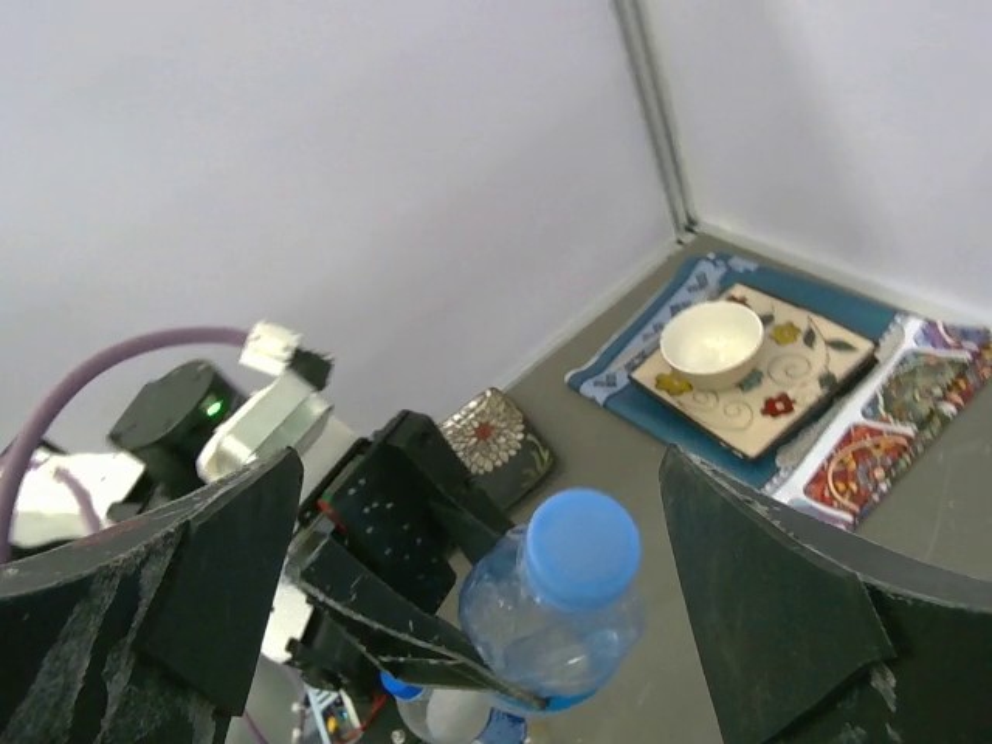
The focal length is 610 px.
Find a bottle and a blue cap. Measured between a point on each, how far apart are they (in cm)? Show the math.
Bottle: pixel (549, 605), depth ≈ 16.8 cm
Blue cap: pixel (583, 538), depth ≈ 16.6 cm
Offset across the image ≈ 2.1 cm
Depth offset = 16.8 − 16.6 = 0.2 cm
Straight-line distance = √(offset across the image² + depth offset²) = √(2.1² + 0.2²) = 2.1 cm
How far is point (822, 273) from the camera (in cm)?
81.8
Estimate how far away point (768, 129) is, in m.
0.767
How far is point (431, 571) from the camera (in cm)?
30.7
